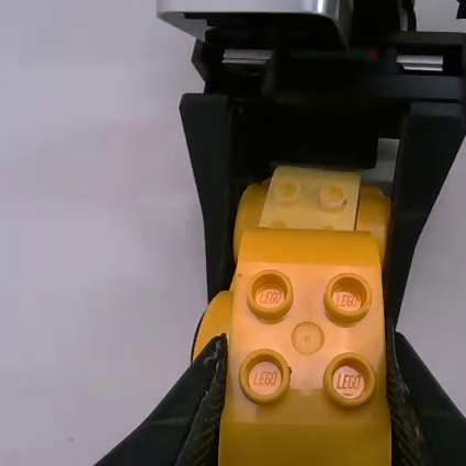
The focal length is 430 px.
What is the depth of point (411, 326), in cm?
16.5
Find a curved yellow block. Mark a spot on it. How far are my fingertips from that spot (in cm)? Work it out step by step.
Where the fingertips would meet: at (293, 362), depth ≈ 9.5 cm
Curved yellow block: at (307, 318), depth ≈ 9.0 cm
Forward = object depth - fingertip depth = 9.0 - 9.5 = -0.5 cm
Right of the fingertips ≈ 0.3 cm
Down from the fingertips ≈ -1.1 cm
Total distance = sqrt(forward^2 + right^2 + down^2) = sqrt((-0.5)^2 + 0.3^2 + (-1.1)^2) = 1.2 cm
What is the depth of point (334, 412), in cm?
8.2
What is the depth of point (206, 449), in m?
0.08
